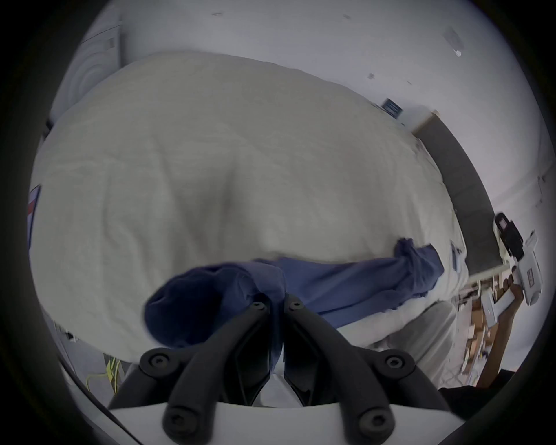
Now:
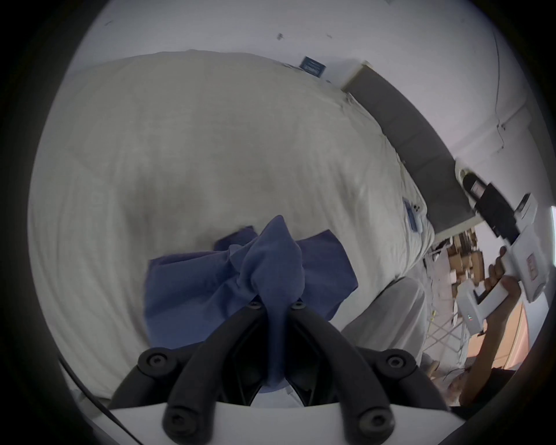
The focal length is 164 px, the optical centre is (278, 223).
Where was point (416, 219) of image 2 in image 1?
[457, 260]
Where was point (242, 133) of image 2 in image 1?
[369, 170]
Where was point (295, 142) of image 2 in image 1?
[395, 184]
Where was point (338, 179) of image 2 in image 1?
[416, 218]
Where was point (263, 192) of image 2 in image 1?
[384, 217]
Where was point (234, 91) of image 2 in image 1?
[354, 129]
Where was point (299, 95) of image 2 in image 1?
[390, 140]
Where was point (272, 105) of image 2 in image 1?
[379, 148]
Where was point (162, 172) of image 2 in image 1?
[333, 184]
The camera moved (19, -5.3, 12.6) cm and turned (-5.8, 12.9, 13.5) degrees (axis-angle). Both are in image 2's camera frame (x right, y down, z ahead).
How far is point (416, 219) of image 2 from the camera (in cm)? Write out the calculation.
Match in image 1: (457, 260)
Lens distortion: too large to triangulate
Depth ≈ 53.4 cm
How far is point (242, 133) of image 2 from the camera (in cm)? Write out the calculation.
Match in image 1: (369, 170)
Lens distortion: too large to triangulate
Depth ≈ 29.7 cm
